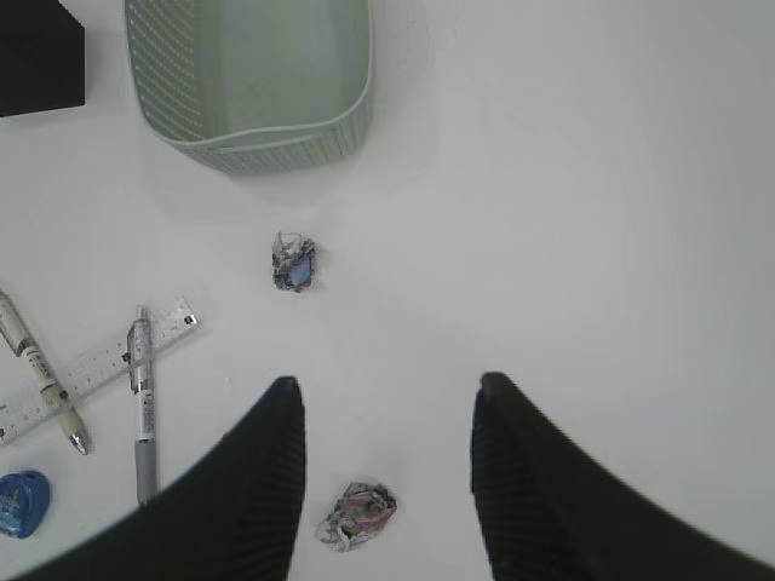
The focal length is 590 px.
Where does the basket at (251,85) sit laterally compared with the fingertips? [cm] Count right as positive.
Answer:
-9.7
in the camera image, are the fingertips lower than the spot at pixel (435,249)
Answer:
Yep
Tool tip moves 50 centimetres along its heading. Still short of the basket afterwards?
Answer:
Nope
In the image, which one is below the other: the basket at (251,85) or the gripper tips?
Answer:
The gripper tips
